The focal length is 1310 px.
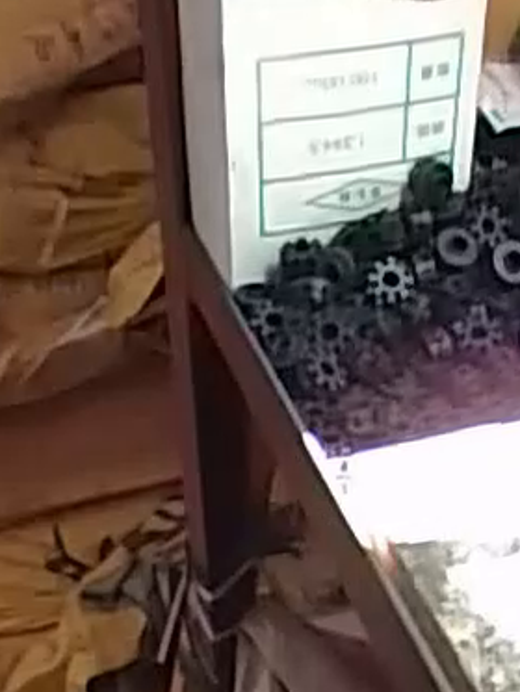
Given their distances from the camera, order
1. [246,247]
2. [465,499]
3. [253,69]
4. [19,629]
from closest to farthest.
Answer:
[465,499]
[253,69]
[246,247]
[19,629]

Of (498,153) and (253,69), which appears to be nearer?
(253,69)

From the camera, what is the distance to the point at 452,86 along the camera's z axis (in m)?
0.567

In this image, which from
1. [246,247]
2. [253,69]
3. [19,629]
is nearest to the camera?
[253,69]

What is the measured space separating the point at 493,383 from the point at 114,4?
595 mm

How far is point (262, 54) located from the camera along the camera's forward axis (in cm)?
53.2

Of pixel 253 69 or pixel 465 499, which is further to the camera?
pixel 253 69

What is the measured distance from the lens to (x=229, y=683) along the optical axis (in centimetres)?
85.4

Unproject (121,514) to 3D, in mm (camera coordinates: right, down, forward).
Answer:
(-140, 173, 1340)

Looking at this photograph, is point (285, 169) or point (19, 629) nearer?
point (285, 169)

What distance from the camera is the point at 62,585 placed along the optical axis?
133.9 centimetres

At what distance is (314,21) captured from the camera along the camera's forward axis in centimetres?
53.2

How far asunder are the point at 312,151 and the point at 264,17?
0.207 ft

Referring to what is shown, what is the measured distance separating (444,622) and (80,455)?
941 millimetres

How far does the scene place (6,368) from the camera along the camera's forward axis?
1.124 metres

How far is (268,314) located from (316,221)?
51mm

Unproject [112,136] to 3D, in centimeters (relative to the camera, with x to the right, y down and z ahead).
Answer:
(-11.9, -16.9, 110.3)

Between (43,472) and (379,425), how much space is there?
2.795 feet

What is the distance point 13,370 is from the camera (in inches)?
44.41

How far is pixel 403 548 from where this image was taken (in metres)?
0.433

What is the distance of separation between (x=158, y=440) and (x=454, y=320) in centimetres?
78.3

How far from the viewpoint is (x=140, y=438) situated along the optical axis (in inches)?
51.70

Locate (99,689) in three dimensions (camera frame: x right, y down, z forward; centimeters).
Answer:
(-15.7, 33.5, 127.1)
